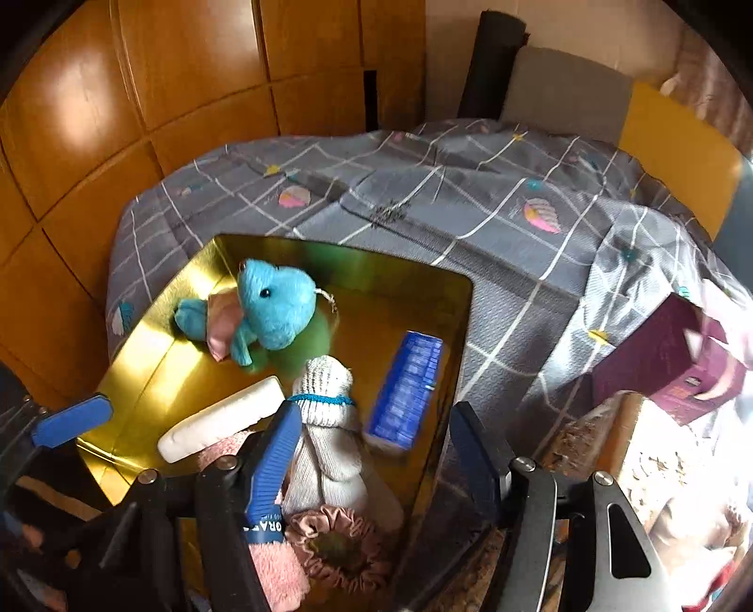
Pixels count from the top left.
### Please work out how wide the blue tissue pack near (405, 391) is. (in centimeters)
roughly 3.0cm

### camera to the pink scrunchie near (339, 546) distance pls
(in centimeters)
14.2cm, roughly.

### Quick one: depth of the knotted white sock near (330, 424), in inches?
I'd say 6.5in.

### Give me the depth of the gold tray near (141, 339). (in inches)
Somewhere near 8.6in.

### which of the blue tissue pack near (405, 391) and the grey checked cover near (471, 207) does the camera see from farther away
The grey checked cover sits farther back.

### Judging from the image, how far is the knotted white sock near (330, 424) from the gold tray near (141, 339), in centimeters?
About 21.5cm.

